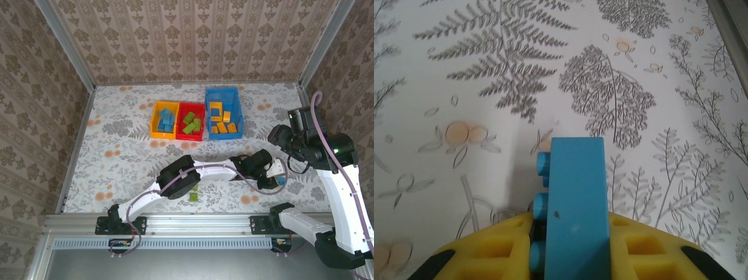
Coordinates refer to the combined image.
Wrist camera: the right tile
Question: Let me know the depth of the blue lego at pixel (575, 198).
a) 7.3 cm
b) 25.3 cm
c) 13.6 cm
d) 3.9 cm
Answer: a)

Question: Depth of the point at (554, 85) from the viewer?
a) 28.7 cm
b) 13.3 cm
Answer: b)

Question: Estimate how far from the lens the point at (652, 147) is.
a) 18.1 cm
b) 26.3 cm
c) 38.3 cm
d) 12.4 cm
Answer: d)

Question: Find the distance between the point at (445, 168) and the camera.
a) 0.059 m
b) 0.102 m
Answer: b)

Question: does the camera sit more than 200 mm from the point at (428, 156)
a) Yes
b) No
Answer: b)

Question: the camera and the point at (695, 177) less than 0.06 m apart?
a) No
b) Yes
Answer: a)

